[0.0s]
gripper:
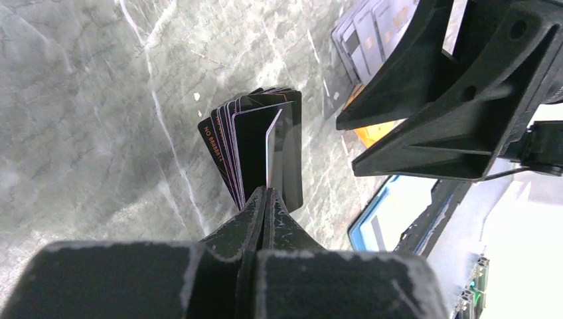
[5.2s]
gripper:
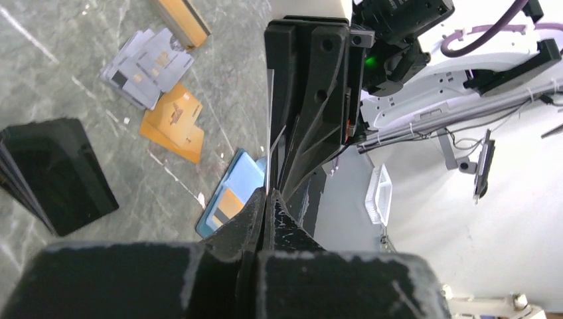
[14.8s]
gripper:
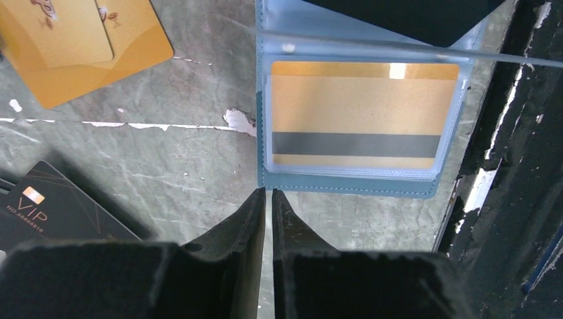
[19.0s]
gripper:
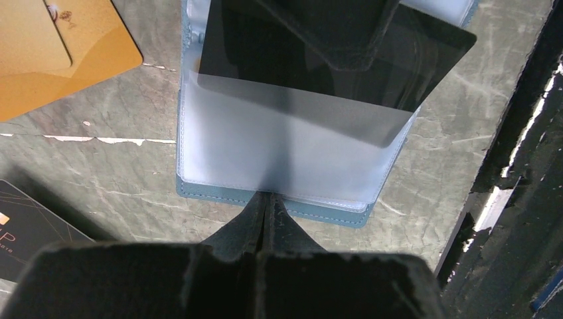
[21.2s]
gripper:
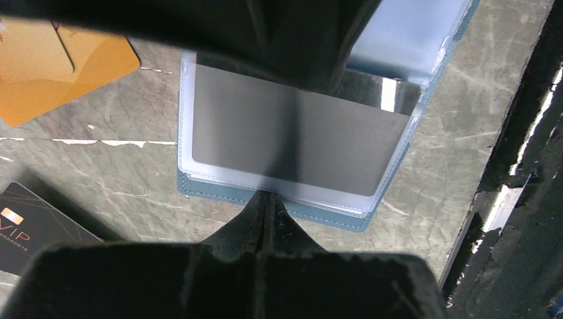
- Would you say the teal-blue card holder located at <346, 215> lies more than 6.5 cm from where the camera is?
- yes
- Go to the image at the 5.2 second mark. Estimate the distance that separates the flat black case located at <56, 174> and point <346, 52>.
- ~24.7 cm
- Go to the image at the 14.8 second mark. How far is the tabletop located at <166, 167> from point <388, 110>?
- ~13.0 cm
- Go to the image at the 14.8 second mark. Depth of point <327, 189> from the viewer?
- ~16.9 cm
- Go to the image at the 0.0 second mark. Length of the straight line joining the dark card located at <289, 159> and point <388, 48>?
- ~14.5 cm
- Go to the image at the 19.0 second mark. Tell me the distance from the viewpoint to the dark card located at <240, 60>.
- ~10.4 cm
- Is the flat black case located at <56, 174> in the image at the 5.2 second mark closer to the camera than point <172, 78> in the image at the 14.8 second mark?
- no
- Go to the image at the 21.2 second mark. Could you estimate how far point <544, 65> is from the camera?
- ~11.1 cm
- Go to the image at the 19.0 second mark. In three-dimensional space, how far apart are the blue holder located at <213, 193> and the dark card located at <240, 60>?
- ~7.2 cm
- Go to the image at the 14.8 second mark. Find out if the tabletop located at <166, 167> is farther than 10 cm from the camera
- yes
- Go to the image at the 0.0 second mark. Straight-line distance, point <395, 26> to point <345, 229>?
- ~20.4 cm
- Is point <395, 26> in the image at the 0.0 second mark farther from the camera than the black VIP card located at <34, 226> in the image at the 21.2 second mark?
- yes
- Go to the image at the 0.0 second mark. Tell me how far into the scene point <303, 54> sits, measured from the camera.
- ~21.3 cm
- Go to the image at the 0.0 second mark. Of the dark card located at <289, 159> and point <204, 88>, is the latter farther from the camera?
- no
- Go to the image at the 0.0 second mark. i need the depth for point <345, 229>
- ~30.6 cm
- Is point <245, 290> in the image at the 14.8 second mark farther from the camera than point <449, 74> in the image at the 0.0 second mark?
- no
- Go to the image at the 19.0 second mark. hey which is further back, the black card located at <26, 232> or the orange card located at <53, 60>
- the black card
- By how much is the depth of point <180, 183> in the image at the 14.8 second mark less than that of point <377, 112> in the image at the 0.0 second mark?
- 4.6 cm
